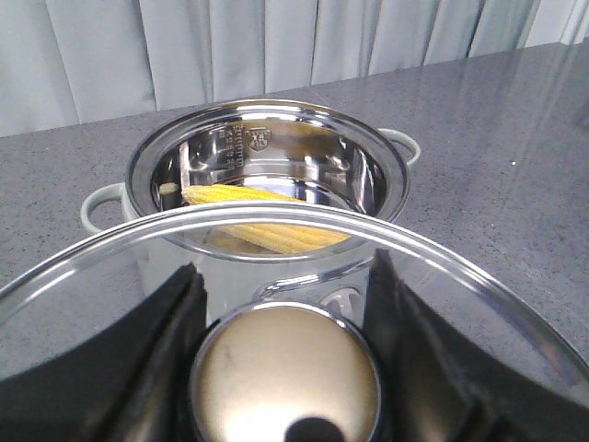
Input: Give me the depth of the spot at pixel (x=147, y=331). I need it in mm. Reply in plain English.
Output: 86 mm, roughly.
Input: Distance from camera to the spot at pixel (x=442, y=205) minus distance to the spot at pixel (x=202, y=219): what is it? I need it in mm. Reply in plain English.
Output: About 377 mm further away.
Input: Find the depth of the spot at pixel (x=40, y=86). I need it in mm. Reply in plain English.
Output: Estimated at 634 mm.
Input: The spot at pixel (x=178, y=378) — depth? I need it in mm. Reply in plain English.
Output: 97 mm, roughly.
